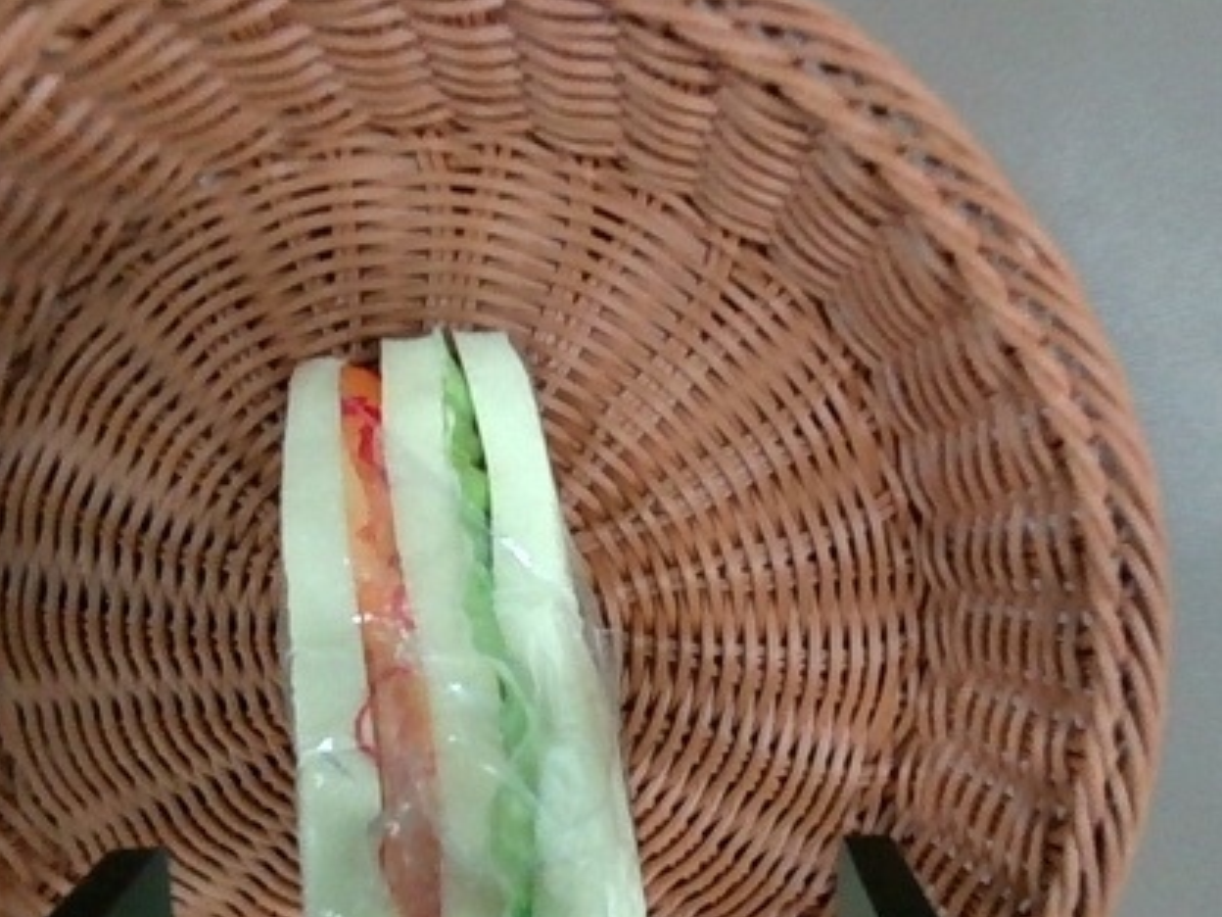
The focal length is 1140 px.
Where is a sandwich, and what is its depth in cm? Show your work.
Position in the image: (462, 639)
Edge pixels: (297, 761), (617, 744)
Size in pixels = sqrt((617 - 297)^2 + (761 - 744)^2) = 320 px
Physical size ≈ 5.1 cm
Depth = focal length * physical size / size in pixels = 1140 * 5.1 / 320 = 18.2 cm
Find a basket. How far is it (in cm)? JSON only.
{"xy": [897, 342], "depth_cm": 23.6}
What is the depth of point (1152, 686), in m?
0.22
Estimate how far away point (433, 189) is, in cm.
24.1
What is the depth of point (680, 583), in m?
0.25
